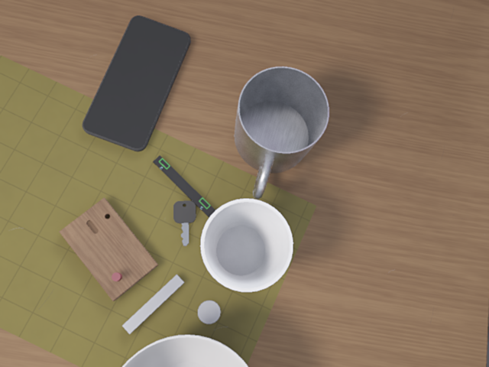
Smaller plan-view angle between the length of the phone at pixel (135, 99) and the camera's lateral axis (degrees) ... 70 deg
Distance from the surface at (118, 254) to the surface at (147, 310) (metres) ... 0.067 m
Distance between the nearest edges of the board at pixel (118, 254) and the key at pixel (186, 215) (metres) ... 0.034 m
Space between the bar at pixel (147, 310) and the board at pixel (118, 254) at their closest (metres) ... 0.022 m
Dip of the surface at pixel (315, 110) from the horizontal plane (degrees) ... 89 deg
